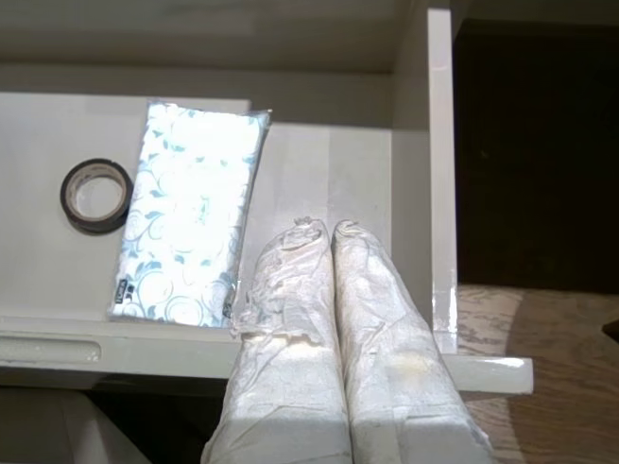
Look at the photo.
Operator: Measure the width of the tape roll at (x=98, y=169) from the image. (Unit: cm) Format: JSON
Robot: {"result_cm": 6.3}
